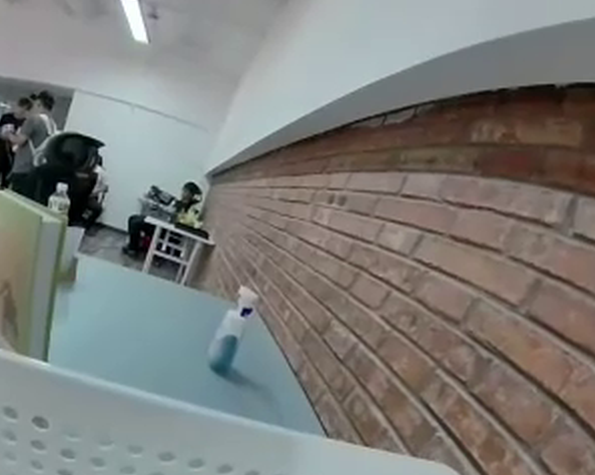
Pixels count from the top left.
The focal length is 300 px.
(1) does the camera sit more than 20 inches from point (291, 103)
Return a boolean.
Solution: True
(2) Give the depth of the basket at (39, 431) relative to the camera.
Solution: Roughly 3.2 inches.
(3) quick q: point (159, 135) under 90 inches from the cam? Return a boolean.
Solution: False
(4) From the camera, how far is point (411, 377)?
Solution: Roughly 17.8 inches.
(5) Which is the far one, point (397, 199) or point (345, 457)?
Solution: Point (397, 199).
